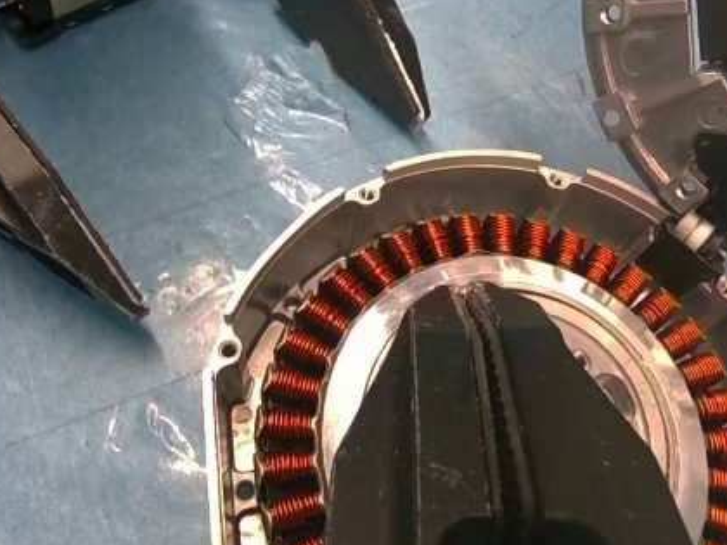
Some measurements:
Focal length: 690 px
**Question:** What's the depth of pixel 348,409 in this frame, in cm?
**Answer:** It's about 10.7cm away.

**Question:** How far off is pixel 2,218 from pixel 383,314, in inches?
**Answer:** Roughly 2.6in in a straight line.

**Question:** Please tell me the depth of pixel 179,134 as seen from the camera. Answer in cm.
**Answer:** Roughly 15.2cm.

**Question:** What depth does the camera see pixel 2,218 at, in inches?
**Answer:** I'd estimate 4.4in.

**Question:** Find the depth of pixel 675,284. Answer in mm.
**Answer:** 119mm, roughly.

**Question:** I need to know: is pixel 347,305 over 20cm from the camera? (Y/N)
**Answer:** N.

